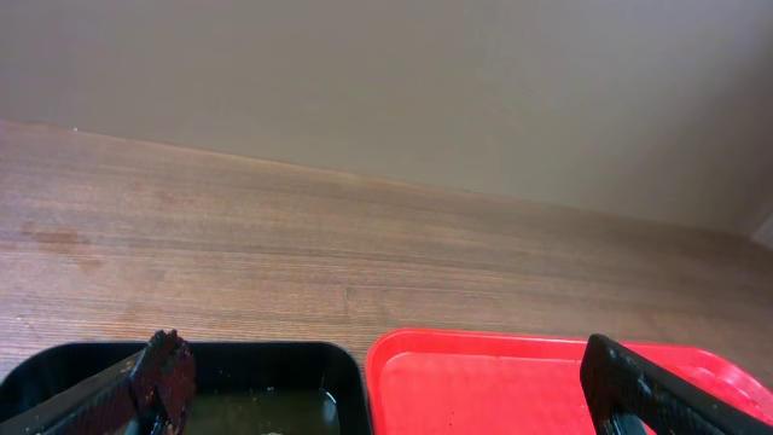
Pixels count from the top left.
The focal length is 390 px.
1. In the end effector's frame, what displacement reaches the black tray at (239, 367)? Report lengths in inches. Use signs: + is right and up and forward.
[-3.7, -5.0, 4.5]
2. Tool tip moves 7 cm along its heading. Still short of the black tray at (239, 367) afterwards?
yep
